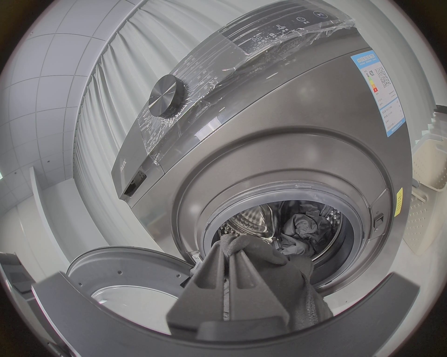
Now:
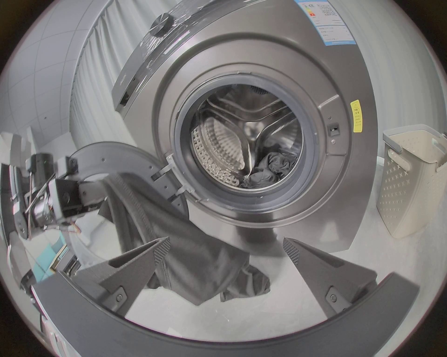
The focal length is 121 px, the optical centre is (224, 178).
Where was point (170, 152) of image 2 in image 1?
[196, 251]
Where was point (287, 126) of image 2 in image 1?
hidden
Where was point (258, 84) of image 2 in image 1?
[318, 198]
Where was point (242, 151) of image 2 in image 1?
[264, 216]
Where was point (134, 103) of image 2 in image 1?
[144, 198]
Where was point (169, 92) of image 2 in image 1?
[193, 199]
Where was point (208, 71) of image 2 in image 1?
[250, 179]
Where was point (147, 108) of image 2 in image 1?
[163, 210]
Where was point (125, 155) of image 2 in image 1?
[146, 266]
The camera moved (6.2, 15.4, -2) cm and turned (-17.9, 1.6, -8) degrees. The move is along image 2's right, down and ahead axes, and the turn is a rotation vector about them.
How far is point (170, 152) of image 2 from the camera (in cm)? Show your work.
In image 1: (196, 251)
Lens distortion: too large to triangulate
Depth by eye: about 32.0 cm
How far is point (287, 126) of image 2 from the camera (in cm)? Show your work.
In image 1: hidden, so can't triangulate
Depth by eye: about 43.6 cm
